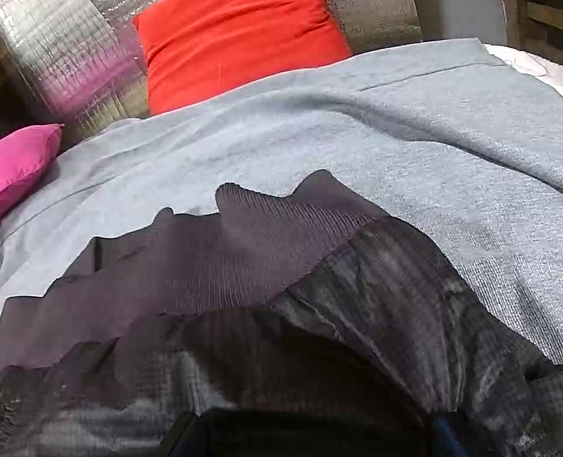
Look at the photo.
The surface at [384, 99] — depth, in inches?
11.3
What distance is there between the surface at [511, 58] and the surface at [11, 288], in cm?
75.0
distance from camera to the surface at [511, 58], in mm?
353
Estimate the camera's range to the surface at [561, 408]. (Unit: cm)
8.4
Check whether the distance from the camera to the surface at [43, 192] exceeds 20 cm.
Yes.
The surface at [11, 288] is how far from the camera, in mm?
437
